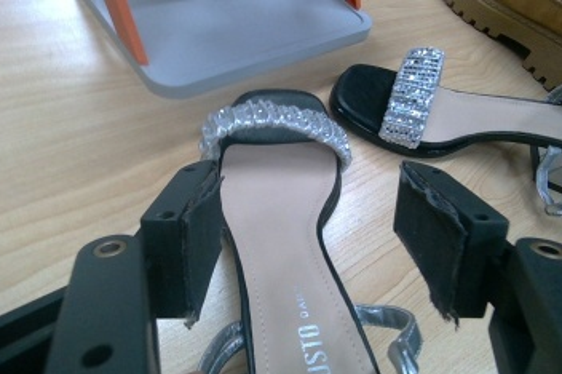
**Question:** Before I do anything, I need to know how wide the glittering strap at column 417, row 79 is. (Unit: mm) Answer in JSON.
**Answer:** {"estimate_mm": 29}

**Question:** What distance is the glittering strap at column 417, row 79 from the camera at in mm? Answer in JSON.
**Answer:** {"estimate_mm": 262}

**Question:** Quick one: depth of the tan boot at column 545, row 24 in mm? Answer in JSON.
**Answer:** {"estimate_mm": 368}

